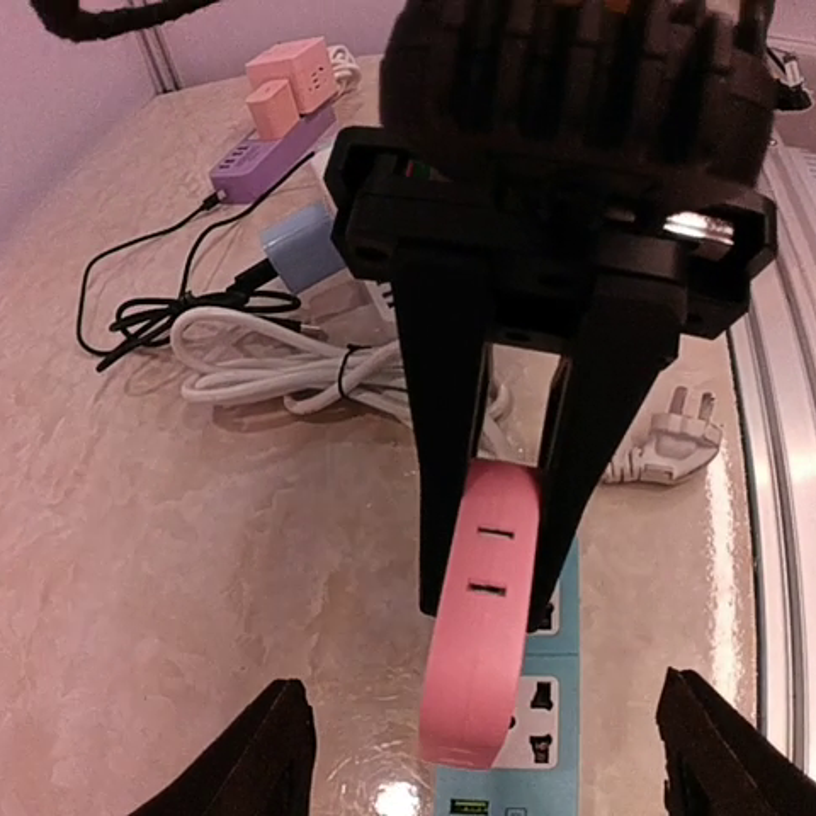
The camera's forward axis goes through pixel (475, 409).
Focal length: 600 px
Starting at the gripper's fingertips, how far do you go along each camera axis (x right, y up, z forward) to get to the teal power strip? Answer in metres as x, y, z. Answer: -0.005, -0.078, 0.081
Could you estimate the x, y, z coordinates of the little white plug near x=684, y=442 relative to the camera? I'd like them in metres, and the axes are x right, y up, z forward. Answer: 0.093, -0.015, 0.257
